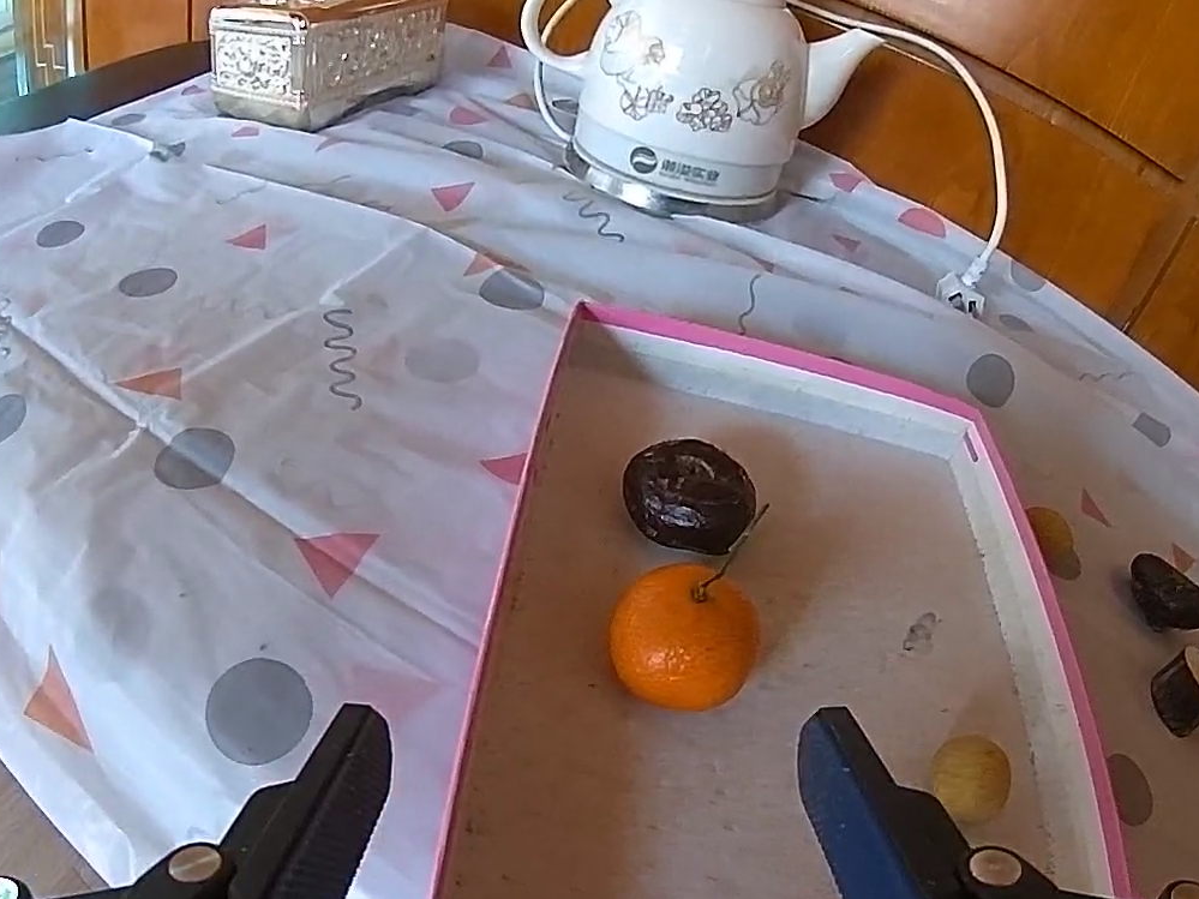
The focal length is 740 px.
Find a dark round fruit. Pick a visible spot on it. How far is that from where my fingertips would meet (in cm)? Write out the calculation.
Where the fingertips would meet: pixel (590, 711), depth ≈ 13.1 cm
Dark round fruit: pixel (688, 492), depth ≈ 23.3 cm
Ahead = object depth − fingertip depth = 23.3 − 13.1 = 10.2 cm
Right of the fingertips ≈ 3.1 cm
Down from the fingertips ≈ -4.3 cm
Distance = √(ahead² + right² + down²) = √(10.2² + 3.1² + (-4.3)²) = 11.5 cm
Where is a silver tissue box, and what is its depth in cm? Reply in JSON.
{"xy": [300, 54], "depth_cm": 41.2}
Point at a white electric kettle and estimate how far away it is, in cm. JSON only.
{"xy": [701, 76], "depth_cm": 37.8}
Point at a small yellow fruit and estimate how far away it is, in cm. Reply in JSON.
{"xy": [967, 769], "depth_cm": 18.4}
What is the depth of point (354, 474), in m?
0.244
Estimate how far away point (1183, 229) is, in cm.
39.1
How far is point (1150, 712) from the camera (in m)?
0.244
